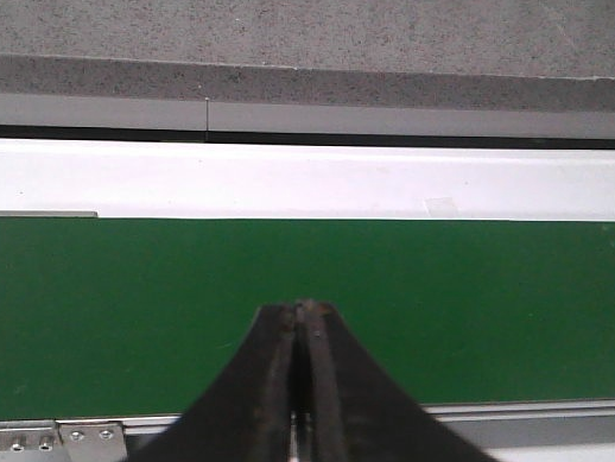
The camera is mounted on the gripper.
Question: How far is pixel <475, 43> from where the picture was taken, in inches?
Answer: ~23.1 in

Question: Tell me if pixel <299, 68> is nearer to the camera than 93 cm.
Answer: yes

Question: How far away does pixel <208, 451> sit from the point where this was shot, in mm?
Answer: ~63 mm

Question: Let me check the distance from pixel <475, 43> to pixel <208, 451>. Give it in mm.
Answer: ~592 mm

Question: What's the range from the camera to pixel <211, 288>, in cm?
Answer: ~39.0 cm

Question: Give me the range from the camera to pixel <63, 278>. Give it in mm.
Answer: ~381 mm

